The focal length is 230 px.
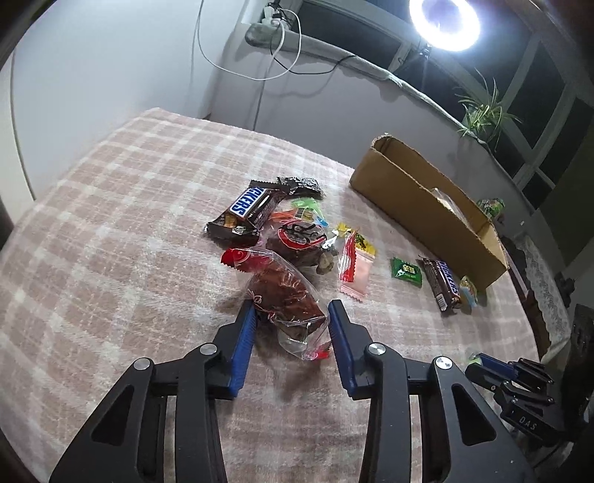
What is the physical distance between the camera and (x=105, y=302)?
99mm

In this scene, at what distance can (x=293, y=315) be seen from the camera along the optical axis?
114 millimetres

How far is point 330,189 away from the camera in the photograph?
10.23 inches

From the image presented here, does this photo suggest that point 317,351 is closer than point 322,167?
Yes

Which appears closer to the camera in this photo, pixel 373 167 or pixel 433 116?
pixel 373 167

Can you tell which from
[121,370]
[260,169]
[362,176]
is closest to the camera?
[121,370]

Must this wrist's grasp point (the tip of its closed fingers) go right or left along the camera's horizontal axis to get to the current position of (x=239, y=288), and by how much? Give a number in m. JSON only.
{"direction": "left", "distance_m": 0.034}

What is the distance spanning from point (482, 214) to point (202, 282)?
17.77 inches

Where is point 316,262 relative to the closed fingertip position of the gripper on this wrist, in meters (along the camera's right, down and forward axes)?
(0.016, -0.024, 0.021)

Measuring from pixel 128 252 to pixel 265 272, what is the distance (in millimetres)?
97

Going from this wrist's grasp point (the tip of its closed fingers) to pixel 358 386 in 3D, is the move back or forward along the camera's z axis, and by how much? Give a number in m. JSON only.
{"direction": "back", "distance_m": 0.066}

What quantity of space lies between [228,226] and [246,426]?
5.11 inches

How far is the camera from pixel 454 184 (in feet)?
1.06

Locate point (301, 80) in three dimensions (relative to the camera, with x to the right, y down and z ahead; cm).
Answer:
(2.5, -47.5, 52.7)

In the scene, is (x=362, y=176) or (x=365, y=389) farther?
(x=362, y=176)

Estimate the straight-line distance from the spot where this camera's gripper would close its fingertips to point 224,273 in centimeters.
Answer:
4.9

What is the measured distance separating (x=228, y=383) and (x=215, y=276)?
0.08 meters

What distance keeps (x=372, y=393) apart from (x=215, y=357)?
5.8 centimetres

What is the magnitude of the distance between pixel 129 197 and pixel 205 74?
1.580ft

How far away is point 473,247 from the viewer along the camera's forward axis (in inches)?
8.37

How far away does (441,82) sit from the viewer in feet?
1.62

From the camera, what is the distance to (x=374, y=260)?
20.8cm

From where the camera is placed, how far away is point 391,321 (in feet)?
0.55

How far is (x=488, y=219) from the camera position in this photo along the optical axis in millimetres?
303

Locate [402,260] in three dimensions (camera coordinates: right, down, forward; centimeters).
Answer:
(11.7, 1.5, 22.4)

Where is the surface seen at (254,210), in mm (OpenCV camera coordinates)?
(-28, -27, 166)

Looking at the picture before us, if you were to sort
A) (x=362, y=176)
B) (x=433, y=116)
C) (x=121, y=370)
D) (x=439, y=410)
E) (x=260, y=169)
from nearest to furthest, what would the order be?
1. (x=439, y=410)
2. (x=121, y=370)
3. (x=260, y=169)
4. (x=362, y=176)
5. (x=433, y=116)
